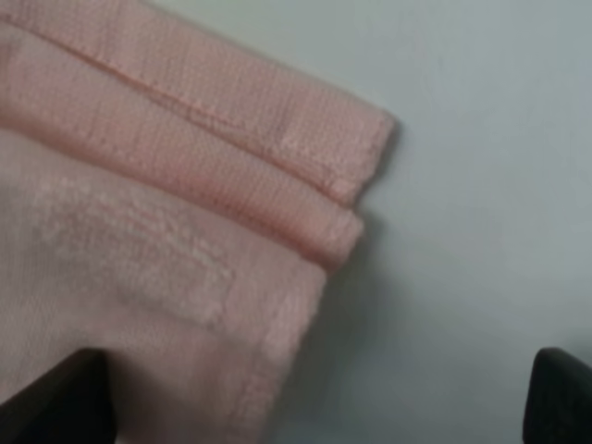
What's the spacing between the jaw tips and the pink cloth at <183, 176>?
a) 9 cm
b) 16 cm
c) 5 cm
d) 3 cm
c) 5 cm
